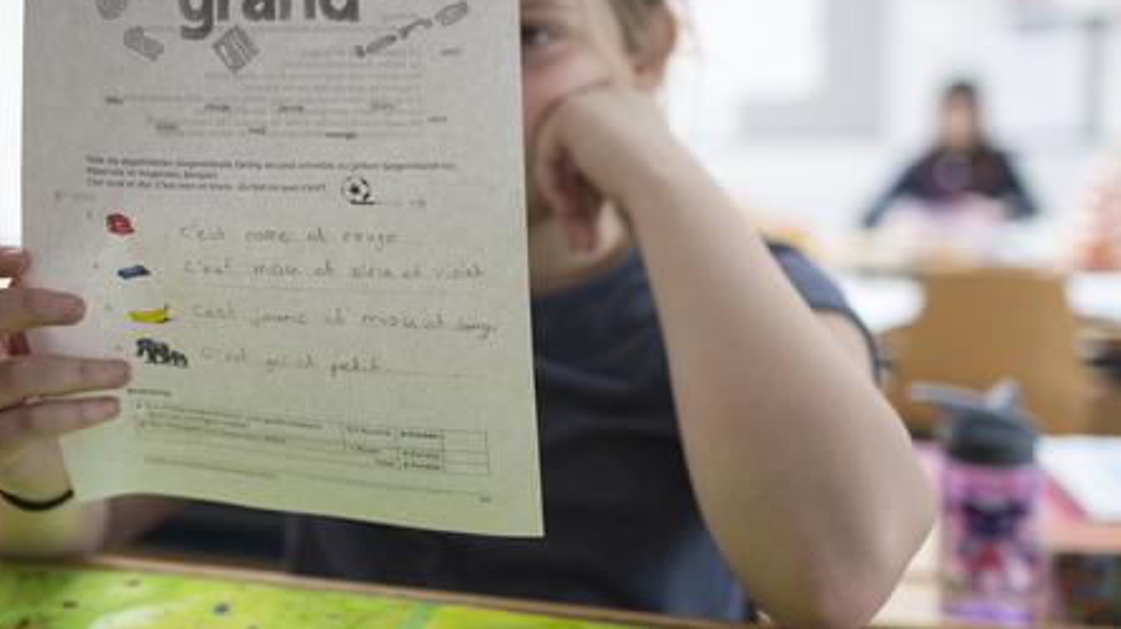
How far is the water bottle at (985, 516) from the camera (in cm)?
118.8
